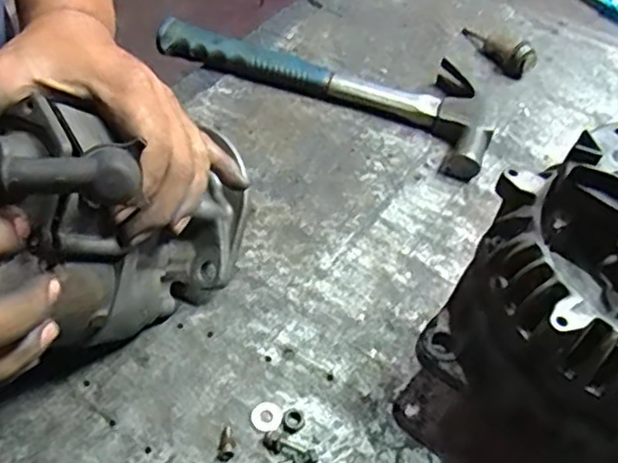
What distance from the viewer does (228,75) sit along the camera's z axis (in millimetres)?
619

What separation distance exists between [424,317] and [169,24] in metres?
0.381

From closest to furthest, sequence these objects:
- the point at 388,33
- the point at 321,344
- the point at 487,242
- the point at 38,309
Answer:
the point at 38,309, the point at 487,242, the point at 321,344, the point at 388,33

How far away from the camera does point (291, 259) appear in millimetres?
487

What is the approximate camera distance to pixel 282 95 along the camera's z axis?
61.0 cm

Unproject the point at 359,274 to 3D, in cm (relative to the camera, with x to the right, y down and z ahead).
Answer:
(3.8, 3.3, 48.4)

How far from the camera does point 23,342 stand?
0.977 feet

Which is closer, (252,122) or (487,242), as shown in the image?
(487,242)

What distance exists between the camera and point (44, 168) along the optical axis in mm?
275

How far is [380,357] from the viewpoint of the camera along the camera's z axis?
1.443 feet

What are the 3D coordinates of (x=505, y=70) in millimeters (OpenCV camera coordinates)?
(206, -169, 674)

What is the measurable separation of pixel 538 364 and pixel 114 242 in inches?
9.07

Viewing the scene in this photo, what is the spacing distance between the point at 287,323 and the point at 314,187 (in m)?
0.137

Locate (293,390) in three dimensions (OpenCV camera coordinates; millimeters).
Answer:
(-10, 103, 417)

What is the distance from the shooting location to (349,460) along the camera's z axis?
0.392 meters

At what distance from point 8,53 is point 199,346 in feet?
0.708

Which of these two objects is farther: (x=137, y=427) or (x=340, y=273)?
(x=340, y=273)

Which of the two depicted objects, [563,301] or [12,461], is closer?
[563,301]

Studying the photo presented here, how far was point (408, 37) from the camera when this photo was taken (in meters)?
0.695

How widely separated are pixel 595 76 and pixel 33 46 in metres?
0.573

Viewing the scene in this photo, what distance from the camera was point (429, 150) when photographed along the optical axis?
0.583 metres

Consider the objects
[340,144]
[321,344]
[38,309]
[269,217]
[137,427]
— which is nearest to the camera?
[38,309]

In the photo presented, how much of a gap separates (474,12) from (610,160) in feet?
1.570
